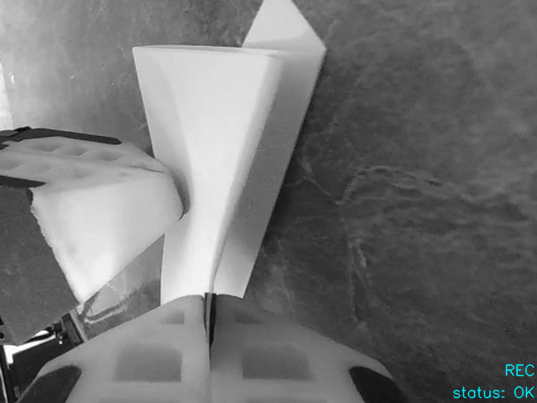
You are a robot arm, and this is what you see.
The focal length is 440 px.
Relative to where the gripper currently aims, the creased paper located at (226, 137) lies 0.00 m right and 0.03 m up.
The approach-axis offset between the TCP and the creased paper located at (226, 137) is 0.02 m.
